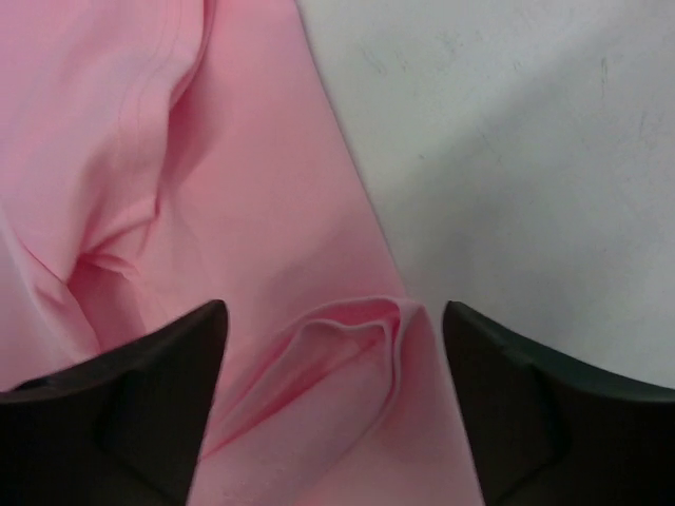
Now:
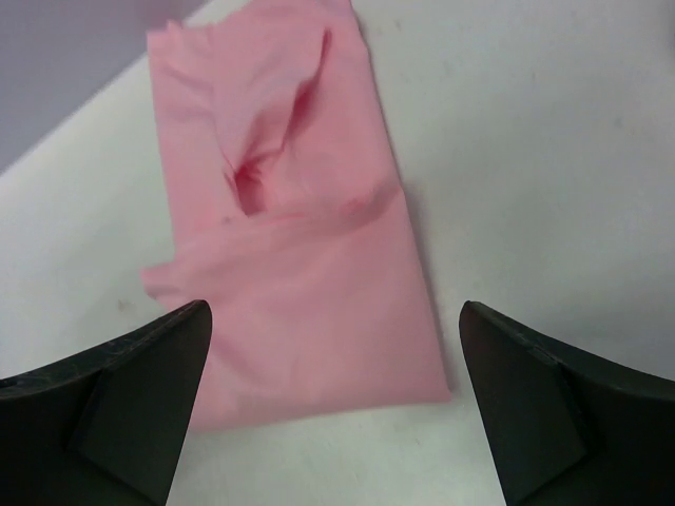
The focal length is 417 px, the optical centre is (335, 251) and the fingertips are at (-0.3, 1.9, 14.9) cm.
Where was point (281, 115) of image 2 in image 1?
[142, 150]
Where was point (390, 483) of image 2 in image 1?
out of view
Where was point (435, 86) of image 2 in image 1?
[431, 80]
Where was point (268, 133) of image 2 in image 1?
[121, 190]
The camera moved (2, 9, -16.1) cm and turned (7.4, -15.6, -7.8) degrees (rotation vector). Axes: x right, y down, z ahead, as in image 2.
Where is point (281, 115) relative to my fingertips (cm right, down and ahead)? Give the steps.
Match in image 1: (142, 150)
Lens distortion: small
Corrected for the turn = (142, 150) rotated by (-7.4, 15.6, 7.8) degrees = (280, 196)
Shift in y = 196 - 115 = 81 px
Pixels from centre = 196 - 251 = -55 px
Depth = (focal length * move down - pixels from centre * move ahead) / shift = (417 * 9 - (-55) * (-16.1)) / 81 = (3753 - 885.5) / 81 = 2867.5 / 81 = 35.4 cm
Right of the camera = (x - centre x) * depth / focal length = (281 - 335) * 35.4 / 417 = -4.6 cm
Down from the camera = (y - centre y) * depth / focal length = (115 - 251) * 35.4 / 417 = -11.5 cm
From the fingertips = (right, down, depth) - fingertips = (-4.6, -11.5, 35.4) - (-0.3, 1.9, 14.9) = (-4.3, -13.4, 20.5) cm
Between the fingers? no
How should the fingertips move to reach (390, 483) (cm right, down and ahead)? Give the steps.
Match in image 1: out of view, so can't triangulate
Estimated depth ≈ 28.7 cm
Right of the camera ≈ 3.9 cm
Down from the camera ≈ 16.2 cm
From the fingertips = (right, down, depth) - fingertips = (3.9, 16.2, 28.7) - (-0.3, 1.9, 14.9) = (4.2, 14.3, 13.8) cm
Between the fingers? no
